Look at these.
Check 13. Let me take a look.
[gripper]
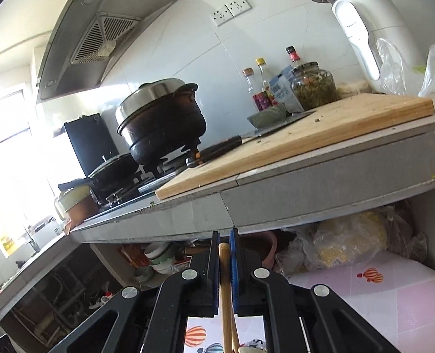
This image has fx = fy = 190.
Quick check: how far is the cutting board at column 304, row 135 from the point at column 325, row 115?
127 millimeters.
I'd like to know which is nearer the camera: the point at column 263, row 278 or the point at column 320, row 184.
The point at column 263, row 278.
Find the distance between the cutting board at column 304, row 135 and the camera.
200 millimeters.
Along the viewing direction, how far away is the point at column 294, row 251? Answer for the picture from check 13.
494 millimeters.
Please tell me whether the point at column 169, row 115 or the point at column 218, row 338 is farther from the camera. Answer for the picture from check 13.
The point at column 169, row 115.
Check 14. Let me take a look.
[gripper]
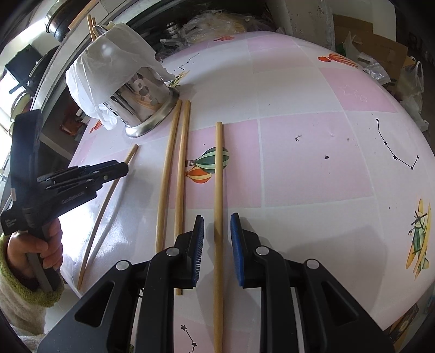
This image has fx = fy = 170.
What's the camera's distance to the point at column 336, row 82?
149 millimeters.
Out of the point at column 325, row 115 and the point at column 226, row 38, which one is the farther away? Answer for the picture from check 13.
The point at column 226, row 38.
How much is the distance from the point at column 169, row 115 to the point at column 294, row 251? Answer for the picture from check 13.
522 millimeters.
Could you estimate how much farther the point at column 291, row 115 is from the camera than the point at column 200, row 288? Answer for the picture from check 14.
40 millimeters.
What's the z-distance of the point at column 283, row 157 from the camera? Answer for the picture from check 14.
139 millimeters.
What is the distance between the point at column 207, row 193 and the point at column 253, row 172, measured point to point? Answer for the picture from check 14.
46 millimeters.
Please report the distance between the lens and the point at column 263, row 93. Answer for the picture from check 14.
182 millimeters.
